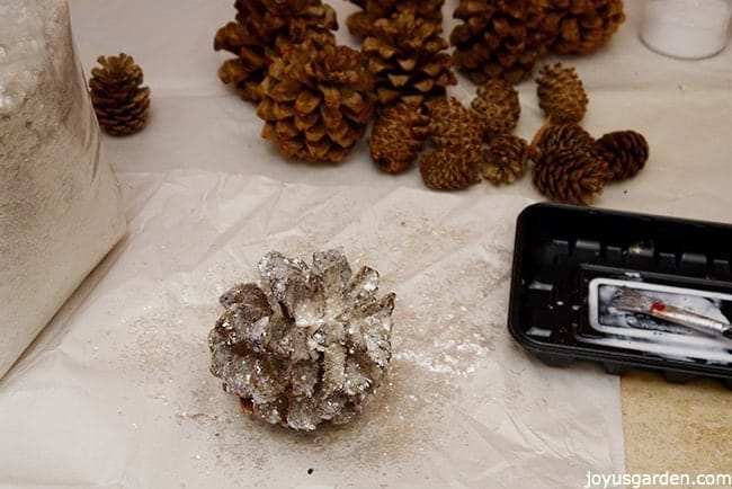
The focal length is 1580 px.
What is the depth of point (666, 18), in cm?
97.4
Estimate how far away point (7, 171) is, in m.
0.739
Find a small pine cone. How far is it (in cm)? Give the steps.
Position in the image: (317, 100)
Edges: (301, 158), (332, 44)
Span in pixels = sqrt((332 - 301)**2 + (158 - 44)**2) = 118 px
Actual span ~ 6.5 cm
Depth = focal length * actual span / span in pixels = 1580 * 6.5 / 118 = 87.0 cm
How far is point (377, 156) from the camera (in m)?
0.899
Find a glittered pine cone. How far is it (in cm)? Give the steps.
Position in the image: (303, 340)
Edges: (224, 385), (391, 293)
Span in pixels = sqrt((391 - 224)**2 + (385 - 293)**2) = 191 px
Actual span ~ 9.1 cm
Depth = focal length * actual span / span in pixels = 1580 * 9.1 / 191 = 75.3 cm
